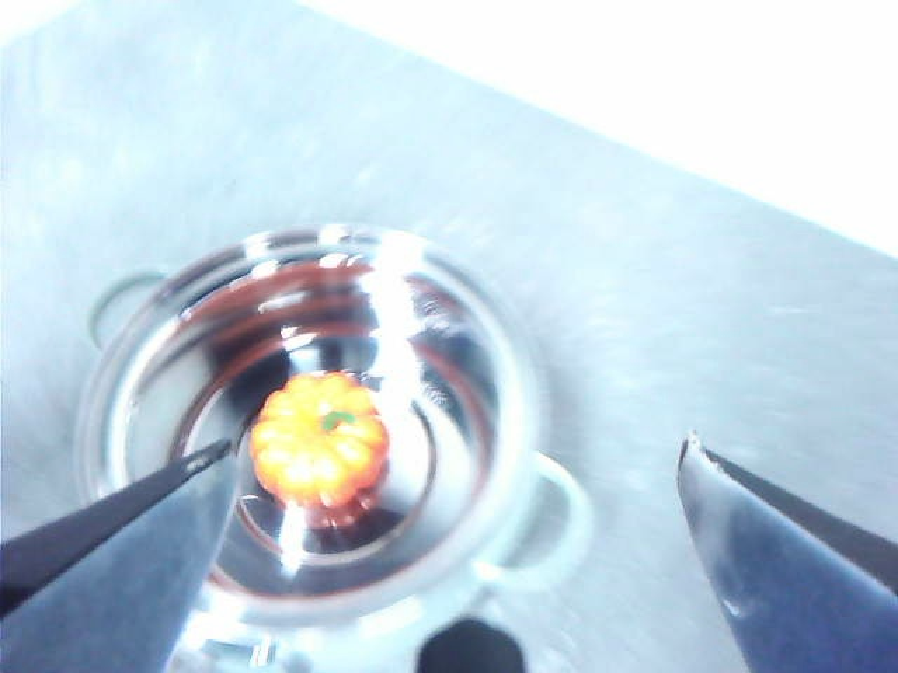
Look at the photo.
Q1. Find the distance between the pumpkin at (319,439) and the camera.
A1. 13.9 inches or so.

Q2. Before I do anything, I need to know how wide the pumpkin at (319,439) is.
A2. That'd be about 3.2 inches.

